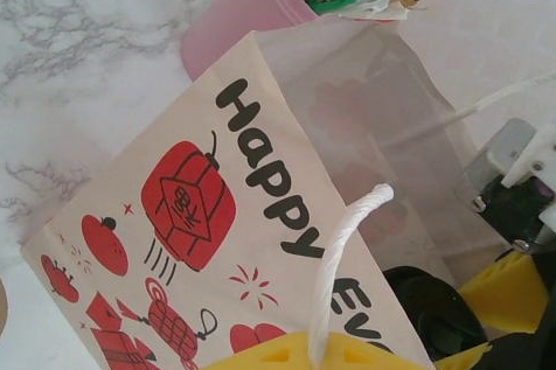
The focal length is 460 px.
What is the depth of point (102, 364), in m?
0.318
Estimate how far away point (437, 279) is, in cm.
25.7
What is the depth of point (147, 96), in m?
0.427
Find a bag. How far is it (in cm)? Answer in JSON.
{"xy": [178, 263], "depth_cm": 20.9}
